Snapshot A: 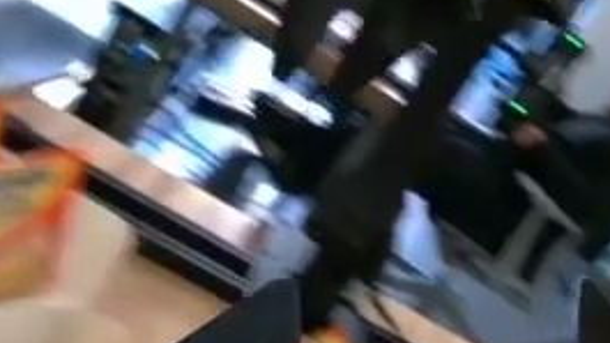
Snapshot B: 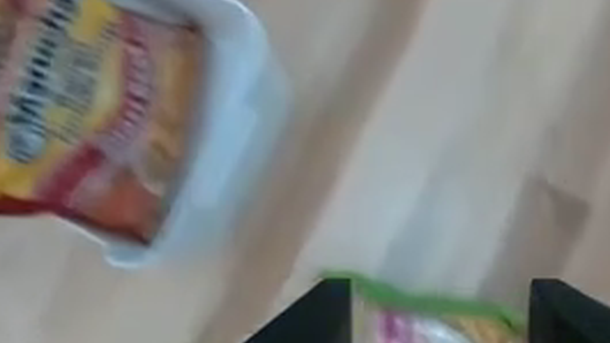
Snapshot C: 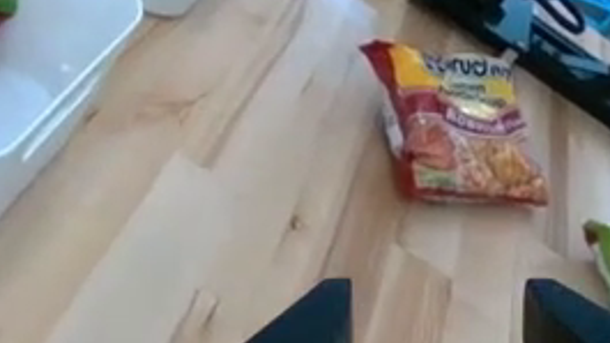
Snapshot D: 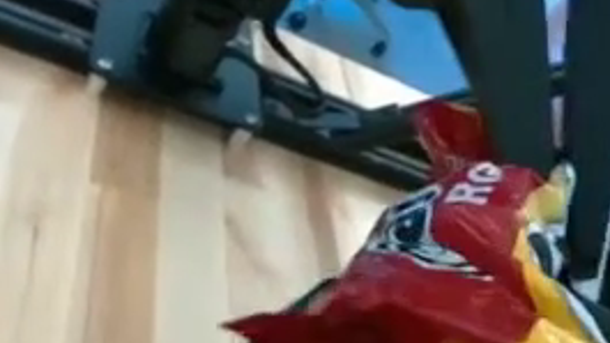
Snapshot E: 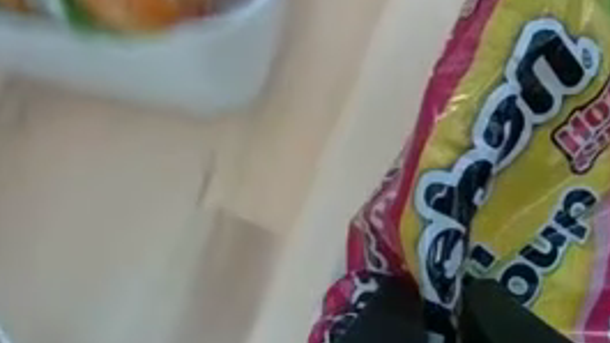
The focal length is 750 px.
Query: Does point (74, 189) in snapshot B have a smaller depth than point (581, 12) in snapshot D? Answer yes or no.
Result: No.
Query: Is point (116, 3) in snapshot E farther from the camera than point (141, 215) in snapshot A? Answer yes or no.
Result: No.
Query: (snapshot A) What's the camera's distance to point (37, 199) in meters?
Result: Around 0.5 meters.
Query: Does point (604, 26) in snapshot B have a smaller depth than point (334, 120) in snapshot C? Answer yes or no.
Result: Yes.
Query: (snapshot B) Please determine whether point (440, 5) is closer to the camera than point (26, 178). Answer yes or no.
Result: No.
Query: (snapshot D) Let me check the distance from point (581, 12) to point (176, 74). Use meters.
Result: Around 0.4 meters.
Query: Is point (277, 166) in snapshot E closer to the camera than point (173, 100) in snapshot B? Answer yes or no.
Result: Yes.
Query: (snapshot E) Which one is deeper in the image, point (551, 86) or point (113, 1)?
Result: Point (113, 1).
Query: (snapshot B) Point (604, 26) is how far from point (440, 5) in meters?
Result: Around 0.1 meters.
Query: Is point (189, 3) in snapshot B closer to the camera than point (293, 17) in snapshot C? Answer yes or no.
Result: Yes.
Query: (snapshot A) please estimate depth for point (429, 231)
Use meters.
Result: Around 3.1 meters.
